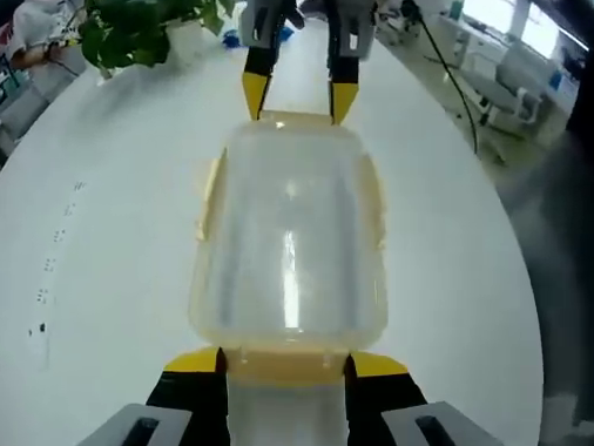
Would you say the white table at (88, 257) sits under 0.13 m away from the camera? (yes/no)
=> no
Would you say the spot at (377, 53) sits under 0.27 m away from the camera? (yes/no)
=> no
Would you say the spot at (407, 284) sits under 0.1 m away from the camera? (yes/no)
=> no
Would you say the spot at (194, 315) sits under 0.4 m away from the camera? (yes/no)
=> yes
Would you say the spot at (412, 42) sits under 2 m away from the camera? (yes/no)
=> no
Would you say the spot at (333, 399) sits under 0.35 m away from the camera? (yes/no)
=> yes
